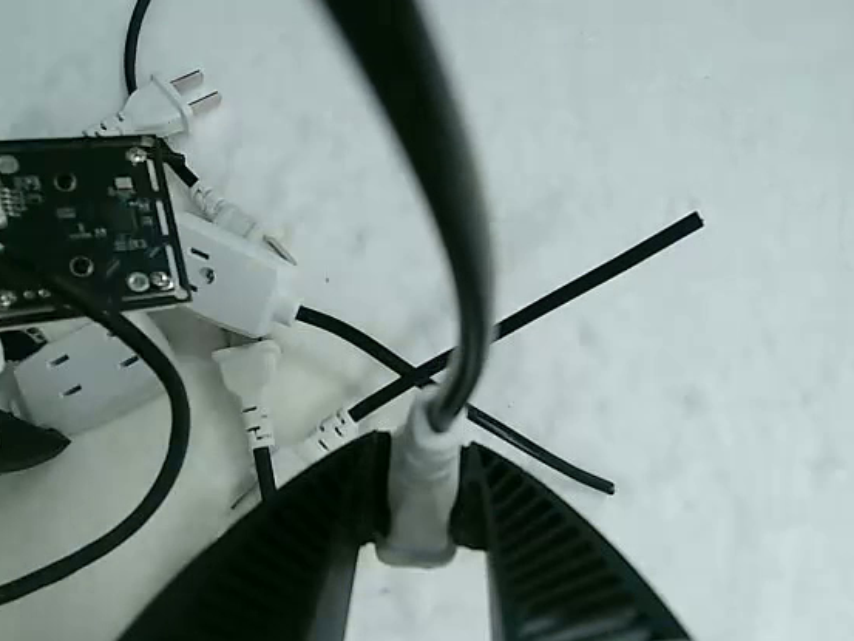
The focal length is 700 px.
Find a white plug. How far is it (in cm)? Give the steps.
Position in the image: (417, 501)
Endpoints: (388, 474), (458, 479)
Span in the image = sqrt((458 - 388)**2 + (479 - 474)**2) = 70 px
Real span ~ 1.3 cm
Depth = focal length * real span / span in the image = 700 * 1.3 / 70 = 13.0 cm
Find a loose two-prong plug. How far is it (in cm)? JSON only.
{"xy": [164, 108], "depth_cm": 27.2}
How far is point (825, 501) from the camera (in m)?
0.25
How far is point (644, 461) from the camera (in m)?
0.26
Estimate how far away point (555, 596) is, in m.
0.09
